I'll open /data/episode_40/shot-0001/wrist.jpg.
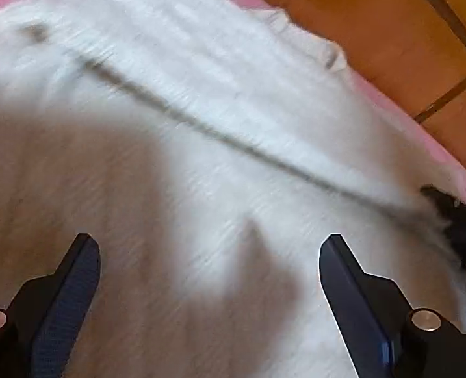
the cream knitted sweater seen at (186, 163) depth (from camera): 17.4 cm
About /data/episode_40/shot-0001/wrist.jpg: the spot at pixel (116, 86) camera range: 16.7 cm
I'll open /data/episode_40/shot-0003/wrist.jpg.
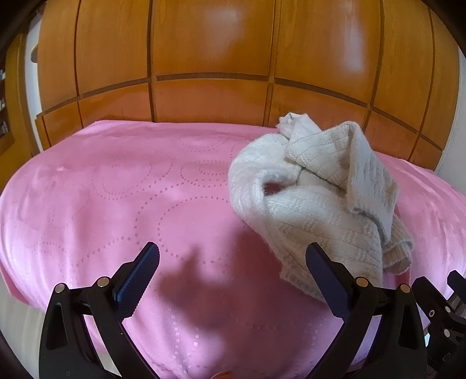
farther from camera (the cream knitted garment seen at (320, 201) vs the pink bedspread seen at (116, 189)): the pink bedspread
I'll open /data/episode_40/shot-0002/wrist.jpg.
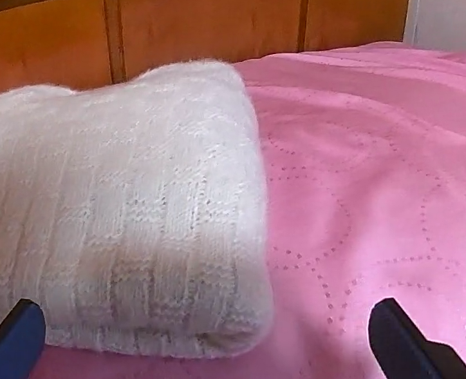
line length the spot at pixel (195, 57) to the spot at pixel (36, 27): 28.2 cm
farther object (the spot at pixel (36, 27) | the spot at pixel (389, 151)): the spot at pixel (36, 27)
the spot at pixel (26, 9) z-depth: 48.3 cm
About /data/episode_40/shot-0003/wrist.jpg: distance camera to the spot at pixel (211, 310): 14.0 cm
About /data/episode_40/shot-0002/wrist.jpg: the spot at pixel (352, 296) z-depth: 21.3 cm
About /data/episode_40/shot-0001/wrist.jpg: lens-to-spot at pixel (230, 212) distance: 17.5 cm
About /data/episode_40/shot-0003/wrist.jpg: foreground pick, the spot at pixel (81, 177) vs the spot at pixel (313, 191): the spot at pixel (313, 191)
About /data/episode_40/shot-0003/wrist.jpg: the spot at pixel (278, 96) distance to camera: 49.3 cm
